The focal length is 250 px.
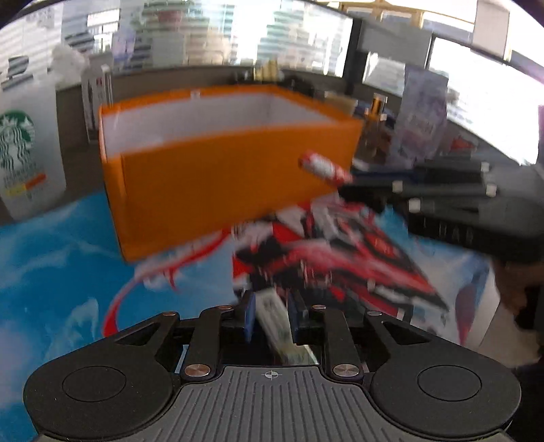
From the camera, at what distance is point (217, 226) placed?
0.23 metres

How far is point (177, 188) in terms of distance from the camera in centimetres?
18.4

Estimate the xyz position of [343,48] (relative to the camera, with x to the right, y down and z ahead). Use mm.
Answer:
(215, -562, 591)

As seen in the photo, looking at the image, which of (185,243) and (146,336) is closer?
(146,336)

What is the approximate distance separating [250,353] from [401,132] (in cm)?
42.2

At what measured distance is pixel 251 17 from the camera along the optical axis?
0.42 meters

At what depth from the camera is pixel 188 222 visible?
210 millimetres

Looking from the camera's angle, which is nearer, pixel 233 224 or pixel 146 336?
pixel 146 336

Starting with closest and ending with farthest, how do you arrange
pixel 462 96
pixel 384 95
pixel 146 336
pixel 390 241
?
pixel 146 336 < pixel 390 241 < pixel 462 96 < pixel 384 95

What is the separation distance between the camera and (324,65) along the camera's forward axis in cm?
60.6

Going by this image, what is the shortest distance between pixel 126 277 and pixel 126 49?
0.46 meters

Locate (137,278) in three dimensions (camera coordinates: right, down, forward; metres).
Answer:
(-0.117, 0.038, 0.195)

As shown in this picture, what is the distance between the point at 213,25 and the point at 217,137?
0.45m

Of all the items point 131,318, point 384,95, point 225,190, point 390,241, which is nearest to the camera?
point 131,318

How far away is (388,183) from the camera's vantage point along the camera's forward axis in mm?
156

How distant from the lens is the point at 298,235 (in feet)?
0.87

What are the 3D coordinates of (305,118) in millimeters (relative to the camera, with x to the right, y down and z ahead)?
(51, -177, 357)

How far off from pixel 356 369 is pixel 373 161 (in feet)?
1.53

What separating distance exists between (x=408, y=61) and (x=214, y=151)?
647 millimetres

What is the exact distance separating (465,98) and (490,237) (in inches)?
22.96

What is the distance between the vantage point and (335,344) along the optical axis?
71 mm

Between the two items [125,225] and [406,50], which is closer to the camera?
[125,225]

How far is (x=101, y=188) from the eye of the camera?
287mm
